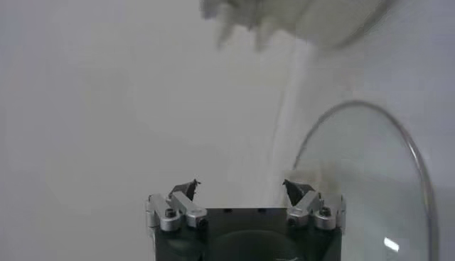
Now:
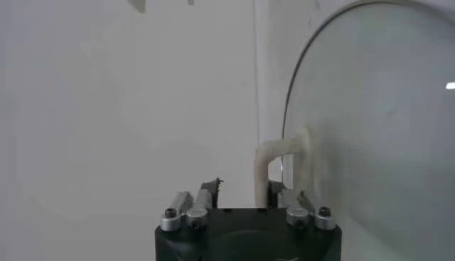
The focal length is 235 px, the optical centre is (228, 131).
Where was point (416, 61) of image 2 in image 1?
[393, 149]
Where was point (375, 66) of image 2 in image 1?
[372, 142]
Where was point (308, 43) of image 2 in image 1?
[332, 106]
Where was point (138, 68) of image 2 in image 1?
[187, 77]
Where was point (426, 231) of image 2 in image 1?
[376, 243]
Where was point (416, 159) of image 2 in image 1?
[381, 202]
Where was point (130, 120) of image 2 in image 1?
[169, 117]
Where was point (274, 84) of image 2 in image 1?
[296, 121]
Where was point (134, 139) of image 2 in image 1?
[168, 133]
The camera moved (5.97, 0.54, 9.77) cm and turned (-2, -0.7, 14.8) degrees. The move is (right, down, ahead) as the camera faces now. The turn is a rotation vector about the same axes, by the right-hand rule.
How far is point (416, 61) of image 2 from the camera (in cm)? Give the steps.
Same point in image 1: (393, 149)
Lens distortion: small
Corrected for the turn = (393, 149) rotated by (2, 0.7, -14.8) degrees = (396, 97)
Parallax in y = 97 − 61 = 36 px
Pixels from centre = 97 − 131 = -34 px
Depth = (focal length × move down − pixels from centre × move ahead) ÷ parallax = (235 × 0.54 − (-34) × 9.77) ÷ 36 = (126.9 − (-332.18)) ÷ 36 = 459.08 ÷ 36 = 12.8 cm
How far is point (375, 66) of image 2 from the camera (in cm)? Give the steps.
Same point in image 1: (372, 142)
Lens distortion: small
Corrected for the turn = (372, 142) rotated by (2, 0.7, -14.8) degrees = (373, 96)
Parallax in y = 96 − 66 = 30 px
Pixels from centre = 96 − 131 = -35 px
Depth = (focal length × move down − pixels from centre × move ahead) ÷ parallax = (235 × 0.54 − (-35) × 9.77) ÷ 30 = (126.9 − (-341.95)) ÷ 30 = 468.85 ÷ 30 = 15.6 cm
